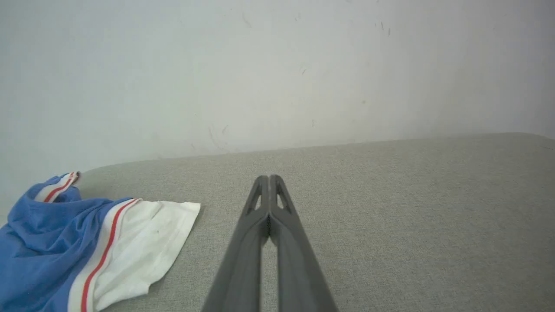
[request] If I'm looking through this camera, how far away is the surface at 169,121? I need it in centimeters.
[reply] roughly 52.6 centimeters
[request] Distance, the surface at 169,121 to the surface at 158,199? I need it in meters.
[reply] roughly 0.276 meters
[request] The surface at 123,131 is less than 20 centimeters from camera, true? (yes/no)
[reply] no
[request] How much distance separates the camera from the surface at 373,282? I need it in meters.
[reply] roughly 0.206 meters
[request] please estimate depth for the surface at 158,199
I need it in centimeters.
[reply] roughly 32.0 centimeters
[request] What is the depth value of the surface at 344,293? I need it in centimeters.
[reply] roughly 20.0 centimeters
